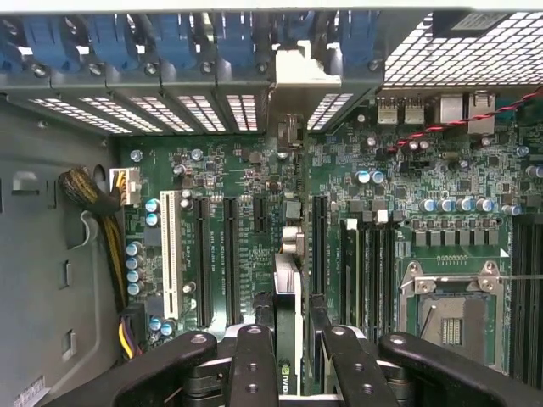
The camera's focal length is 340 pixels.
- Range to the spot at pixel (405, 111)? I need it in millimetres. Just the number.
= 216
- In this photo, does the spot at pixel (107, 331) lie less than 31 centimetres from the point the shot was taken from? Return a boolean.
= true
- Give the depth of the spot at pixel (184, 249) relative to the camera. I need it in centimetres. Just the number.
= 23.3
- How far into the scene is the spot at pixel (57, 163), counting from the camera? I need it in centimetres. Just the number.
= 17.0
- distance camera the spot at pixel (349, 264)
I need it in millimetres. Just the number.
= 220
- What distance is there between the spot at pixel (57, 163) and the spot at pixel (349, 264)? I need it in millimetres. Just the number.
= 180
